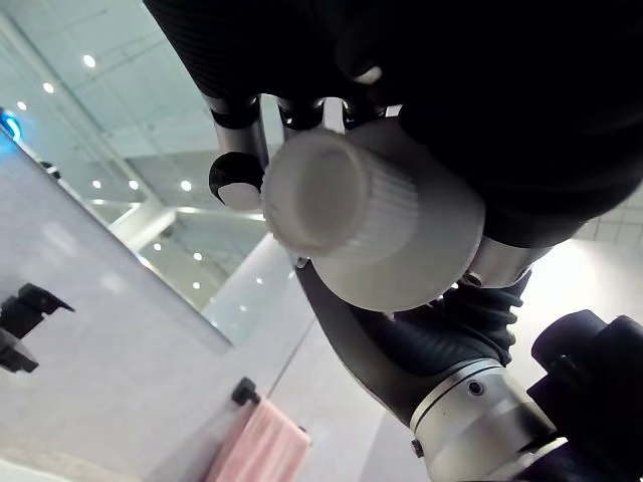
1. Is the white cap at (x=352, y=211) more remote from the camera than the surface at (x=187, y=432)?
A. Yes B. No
B
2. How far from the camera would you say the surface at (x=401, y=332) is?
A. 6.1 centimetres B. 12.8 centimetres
B
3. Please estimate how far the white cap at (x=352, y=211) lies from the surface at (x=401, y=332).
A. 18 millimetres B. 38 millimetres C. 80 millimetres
C
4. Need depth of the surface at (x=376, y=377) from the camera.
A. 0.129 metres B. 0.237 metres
A
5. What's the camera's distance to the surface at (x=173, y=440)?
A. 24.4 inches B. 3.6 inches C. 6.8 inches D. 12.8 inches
A
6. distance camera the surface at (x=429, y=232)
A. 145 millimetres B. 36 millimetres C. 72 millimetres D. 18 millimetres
C
